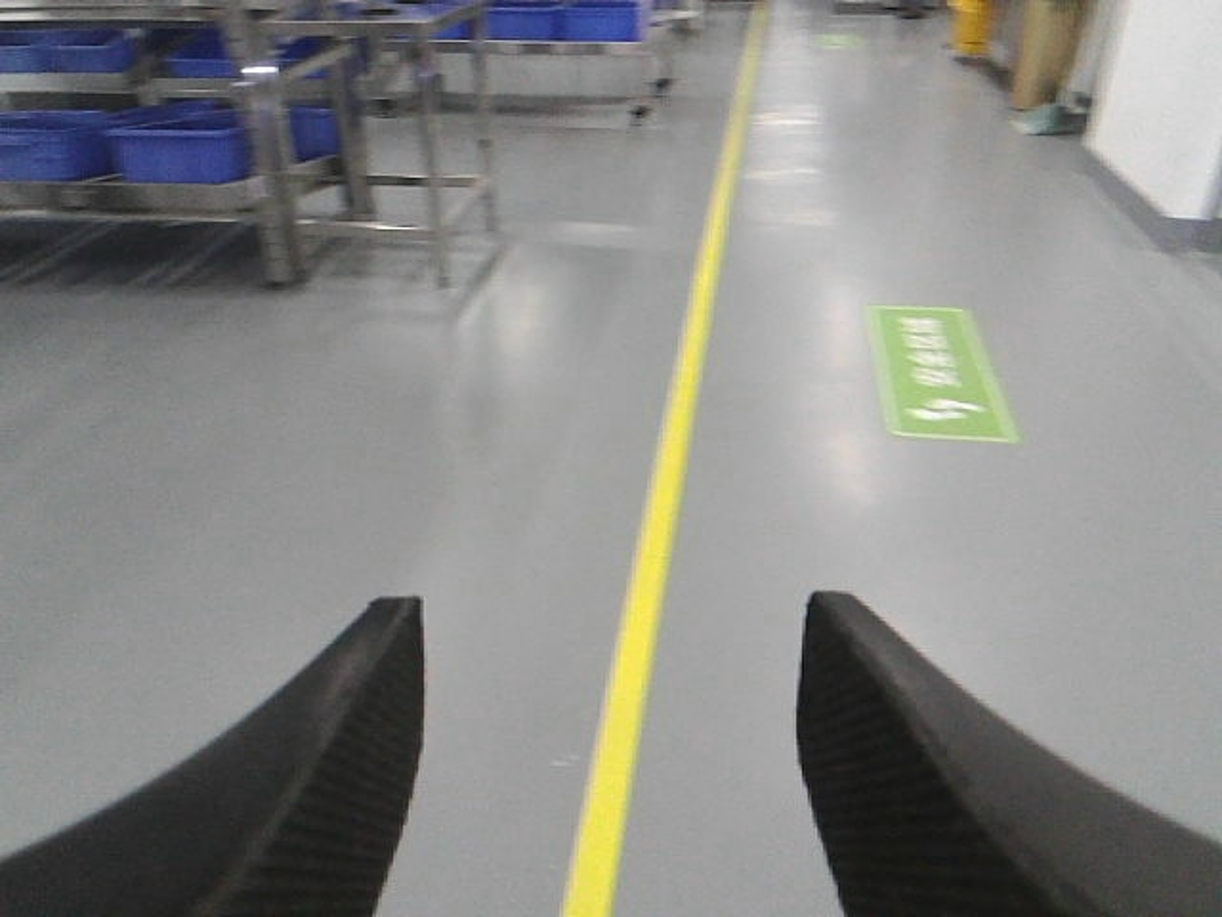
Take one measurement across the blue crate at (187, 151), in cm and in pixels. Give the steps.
Physical span ≈ 37.8 cm
Opposite edges: (117, 162), (249, 143)
Apparent span = √((249 − 117)² + (162 − 143)²) = 133 px
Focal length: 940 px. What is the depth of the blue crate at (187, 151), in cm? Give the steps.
Distance = focal length × physical span / apparent span = 940 × 37.8 / 133 = 267.2 cm
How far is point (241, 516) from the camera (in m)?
1.938
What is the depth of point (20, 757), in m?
1.421
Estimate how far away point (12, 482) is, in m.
2.064
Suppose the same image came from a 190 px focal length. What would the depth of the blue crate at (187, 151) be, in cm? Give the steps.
Distance = focal length × physical span / apparent span = 190 × 37.8 / 133 = 54.0 cm
